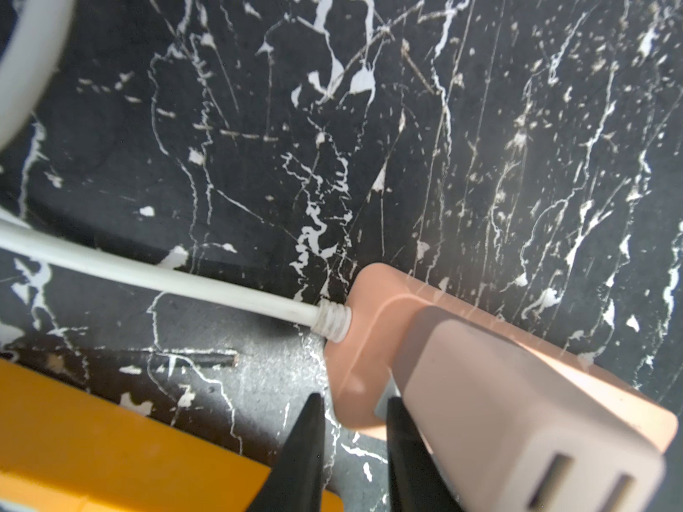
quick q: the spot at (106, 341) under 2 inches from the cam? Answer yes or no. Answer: no
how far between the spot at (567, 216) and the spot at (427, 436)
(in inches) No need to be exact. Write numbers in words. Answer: five inches
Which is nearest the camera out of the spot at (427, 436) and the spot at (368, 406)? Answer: the spot at (427, 436)
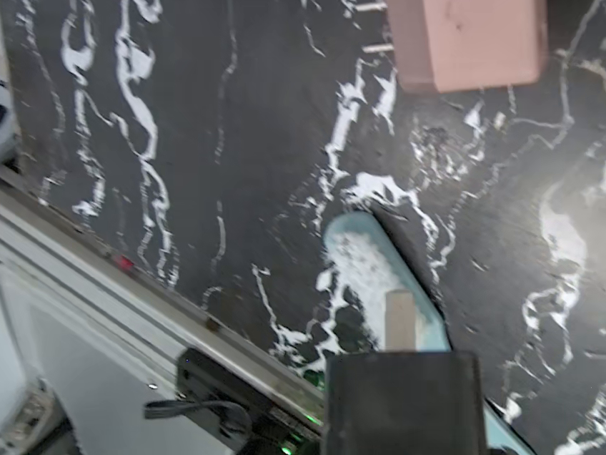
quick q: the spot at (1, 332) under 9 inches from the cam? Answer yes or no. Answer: no
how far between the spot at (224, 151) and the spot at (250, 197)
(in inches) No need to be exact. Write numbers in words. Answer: one inch
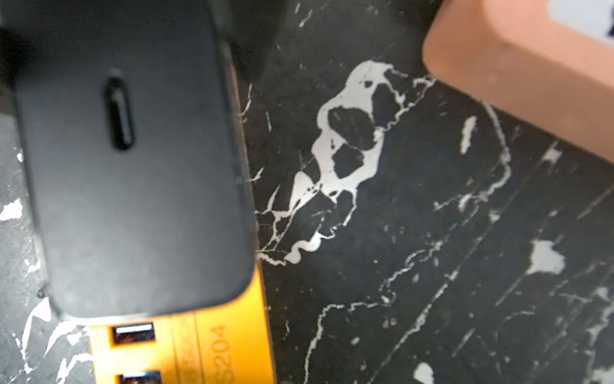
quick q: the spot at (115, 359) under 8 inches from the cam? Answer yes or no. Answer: yes
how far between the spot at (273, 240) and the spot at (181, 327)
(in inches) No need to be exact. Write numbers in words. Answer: two inches
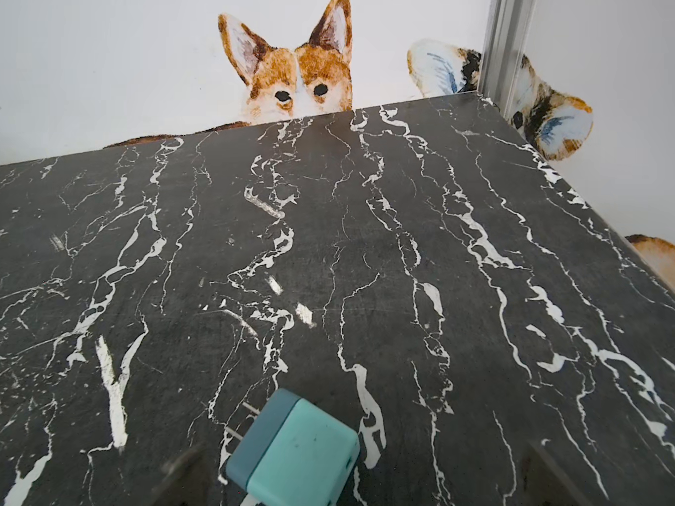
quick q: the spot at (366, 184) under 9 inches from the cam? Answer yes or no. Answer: no
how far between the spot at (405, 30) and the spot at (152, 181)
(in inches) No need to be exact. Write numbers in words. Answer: thirteen inches
